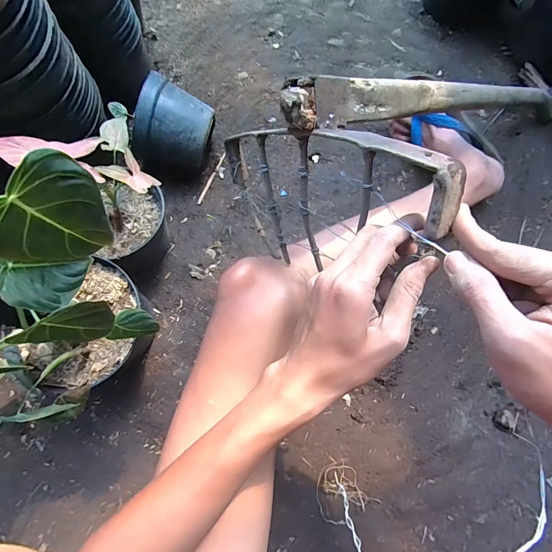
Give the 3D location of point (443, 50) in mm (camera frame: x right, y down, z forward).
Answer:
(366, -494, 736)

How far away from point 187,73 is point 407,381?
0.722 metres

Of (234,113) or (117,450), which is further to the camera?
(234,113)

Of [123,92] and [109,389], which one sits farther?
[123,92]

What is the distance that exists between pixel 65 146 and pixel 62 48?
0.151m

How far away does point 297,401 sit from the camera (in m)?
0.239

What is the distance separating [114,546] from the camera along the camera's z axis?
254 mm

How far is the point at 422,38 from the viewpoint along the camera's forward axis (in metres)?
0.744

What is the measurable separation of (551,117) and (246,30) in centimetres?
66.3

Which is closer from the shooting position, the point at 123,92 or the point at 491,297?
the point at 491,297

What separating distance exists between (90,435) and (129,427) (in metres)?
0.058

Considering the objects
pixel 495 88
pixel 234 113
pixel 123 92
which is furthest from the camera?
pixel 234 113

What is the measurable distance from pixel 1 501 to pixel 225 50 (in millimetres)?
884

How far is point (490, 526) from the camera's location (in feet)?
1.645

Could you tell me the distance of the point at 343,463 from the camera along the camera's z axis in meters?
0.512

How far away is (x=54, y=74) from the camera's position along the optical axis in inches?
16.81

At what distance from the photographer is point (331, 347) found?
0.228 meters

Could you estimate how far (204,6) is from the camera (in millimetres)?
755

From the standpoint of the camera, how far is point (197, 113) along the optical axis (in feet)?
1.814

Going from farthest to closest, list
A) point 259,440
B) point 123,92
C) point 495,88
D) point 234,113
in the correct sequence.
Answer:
point 234,113 → point 123,92 → point 495,88 → point 259,440

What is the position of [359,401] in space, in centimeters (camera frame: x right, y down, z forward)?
(13.7, 20.5, 55.0)

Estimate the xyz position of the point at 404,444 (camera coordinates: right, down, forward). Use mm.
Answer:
(199, 262, 524)

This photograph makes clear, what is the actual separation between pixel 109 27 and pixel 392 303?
611mm
